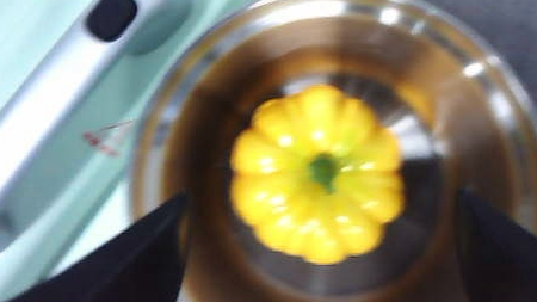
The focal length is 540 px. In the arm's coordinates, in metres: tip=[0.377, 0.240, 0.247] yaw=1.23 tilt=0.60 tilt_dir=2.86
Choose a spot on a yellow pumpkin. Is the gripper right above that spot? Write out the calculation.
Yellow pumpkin: pixel (316, 173)
Going straight down, the gripper lands at: (328, 207)
Gap right in the image ≈ -0.005 m
Gap up in the image ≈ 0.014 m
Image right, in the arm's axes = (cos(yaw), sin(yaw)) = (cos(1.23), sin(1.23)) = (0.334, 0.942)
Image up, in the arm's axes = (-sin(yaw), cos(yaw)) = (-0.942, 0.334)
Move = gap right * image right + gap up * image up = -0.005 * (0.334, 0.942) + 0.014 * (-0.942, 0.334) = (-0.015, 0.000) m
Target = tip + move = (0.377, 0.240) + (-0.015, 0.000) = (0.362, 0.240) m
Distance to move = sqrt((-0.015)^2 + 0.000^2) = 0.015 m
Lined up (within 0.02 m)? 0.015 < 0.02, so yes
